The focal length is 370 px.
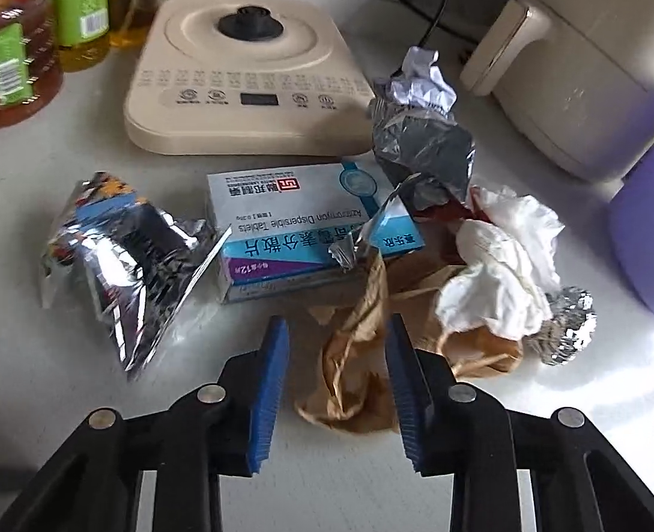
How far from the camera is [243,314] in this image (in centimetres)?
16.9

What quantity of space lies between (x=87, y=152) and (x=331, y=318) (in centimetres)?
17.9

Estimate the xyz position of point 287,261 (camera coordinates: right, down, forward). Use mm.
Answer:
(-18, -2, 164)

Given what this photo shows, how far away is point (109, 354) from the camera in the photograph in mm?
141

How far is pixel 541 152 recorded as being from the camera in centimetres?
33.5

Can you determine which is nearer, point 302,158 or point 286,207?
point 286,207

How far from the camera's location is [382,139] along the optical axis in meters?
0.18

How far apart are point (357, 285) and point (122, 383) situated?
12.5 centimetres

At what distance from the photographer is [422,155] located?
17.9cm

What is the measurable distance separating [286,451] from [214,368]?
0.155 feet

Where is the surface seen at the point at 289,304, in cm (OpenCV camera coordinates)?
(-1.8, 1.9, 17.7)

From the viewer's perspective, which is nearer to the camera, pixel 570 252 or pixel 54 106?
pixel 54 106

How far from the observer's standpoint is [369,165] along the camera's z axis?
0.21 metres

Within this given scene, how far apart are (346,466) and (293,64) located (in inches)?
10.02

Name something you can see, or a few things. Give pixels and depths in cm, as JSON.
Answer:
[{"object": "foil ball", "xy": [569, 326], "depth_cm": 17.9}, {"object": "silver snack wrapper", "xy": [124, 262], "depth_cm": 12.9}, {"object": "medicine box", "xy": [305, 223], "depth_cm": 17.7}, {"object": "beige induction cooker", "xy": [245, 76], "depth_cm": 22.0}]

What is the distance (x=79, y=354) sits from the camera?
13.5 cm

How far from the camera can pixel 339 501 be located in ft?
0.45

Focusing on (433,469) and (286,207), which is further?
(286,207)
